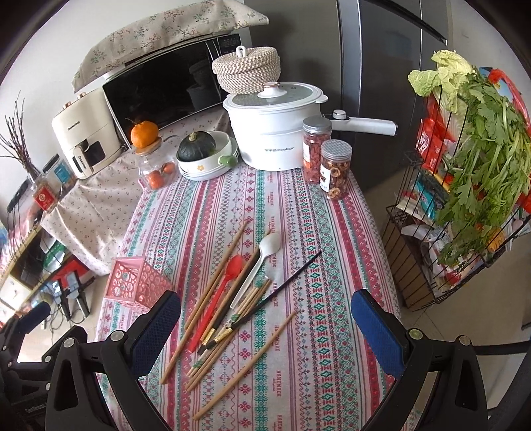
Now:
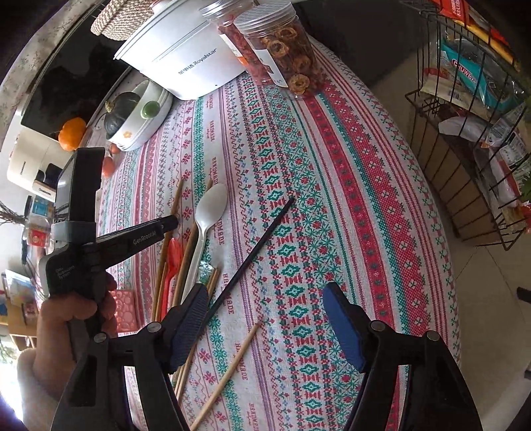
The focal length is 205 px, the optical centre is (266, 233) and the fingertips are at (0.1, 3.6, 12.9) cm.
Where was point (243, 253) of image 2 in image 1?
[288, 273]
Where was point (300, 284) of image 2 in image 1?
[321, 293]
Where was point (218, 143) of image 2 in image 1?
[276, 208]
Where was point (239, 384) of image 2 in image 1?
[271, 356]
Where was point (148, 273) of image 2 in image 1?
[198, 274]
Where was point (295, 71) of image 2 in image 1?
[336, 185]
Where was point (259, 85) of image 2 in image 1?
[306, 181]
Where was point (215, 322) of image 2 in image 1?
[261, 311]
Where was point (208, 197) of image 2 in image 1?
[270, 239]
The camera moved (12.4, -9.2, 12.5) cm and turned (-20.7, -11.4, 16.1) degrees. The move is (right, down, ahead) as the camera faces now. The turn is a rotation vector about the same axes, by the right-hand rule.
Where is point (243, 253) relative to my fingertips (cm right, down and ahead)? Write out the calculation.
In image 1: (288, 273)
Lens distortion: small
Without the rotation = (288, 273) rotated by (20.7, 11.4, -16.1) degrees = (331, 185)
Parallax in x = 331 - 243 = 88 px
Pixels from centre = 331 - 266 = 65 px
Depth = (focal length * move right - pixels from centre * move ahead) / parallax = (205 * 12.4 - 65 * 12.5) / 88 = (2542 - 812.5) / 88 = 1729.5 / 88 = 19.7 cm
Right of the camera = (x - centre x) * depth / focal length = (243 - 266) * 19.7 / 205 = -2.2 cm
Down from the camera = (y - centre y) * depth / focal length = (253 - 233) * 19.7 / 205 = 1.9 cm
Offset = (right, down, depth) - fingertips = (-2.2, 1.9, 19.7) - (0.1, 3.6, 12.9) = (-2.3, -1.7, 6.8) cm
Would closing now pinch that exact spot? no
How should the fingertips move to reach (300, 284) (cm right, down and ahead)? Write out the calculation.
In image 1: (321, 293)
Lens distortion: small
Without the rotation = (321, 293) rotated by (20.7, 11.4, -16.1) degrees = (371, 195)
Parallax in y = 195 - 284 = -89 px
Pixels from centre = 195 - 233 = -38 px
Depth = (focal length * move down - pixels from centre * move ahead) / parallax = (205 * (-9.2) - (-38) * 12.5) / (-89) = (-1886 - (-475)) / (-89) = -1411 / (-89) = 15.9 cm
Right of the camera ≈ 2.7 cm
Down from the camera ≈ 4.2 cm
Offset = (right, down, depth) - fingertips = (2.7, 4.2, 15.9) - (0.1, 3.6, 12.9) = (2.6, 0.6, 3.0) cm
Would closing now pinch that exact spot? no
